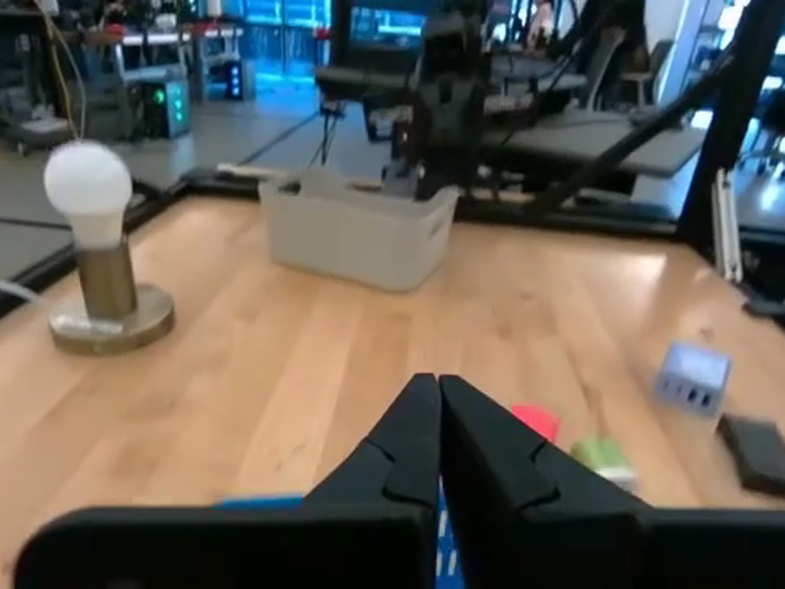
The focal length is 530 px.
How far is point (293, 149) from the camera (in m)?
4.402
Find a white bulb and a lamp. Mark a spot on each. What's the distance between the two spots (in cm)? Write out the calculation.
White bulb: pixel (89, 185), depth: about 38.1 cm
Lamp: pixel (113, 319), depth: about 43.4 cm
Gap in the image plane: about 10.0 cm
Depth gap = 43.4 - 38.1 = 5.3 cm
Total distance = sqrt(gap in the image plane^2 + depth gap^2) = sqrt(10.0^2 + 5.3^2) = 11.3 cm
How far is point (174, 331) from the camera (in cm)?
45.8
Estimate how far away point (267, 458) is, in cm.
33.5
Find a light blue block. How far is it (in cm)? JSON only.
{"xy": [695, 368], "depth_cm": 40.9}
